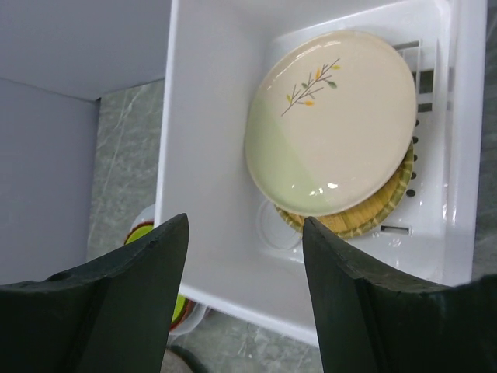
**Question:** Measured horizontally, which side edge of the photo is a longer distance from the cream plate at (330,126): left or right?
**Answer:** Left.

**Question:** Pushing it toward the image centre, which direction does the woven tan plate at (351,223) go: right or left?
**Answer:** Left.

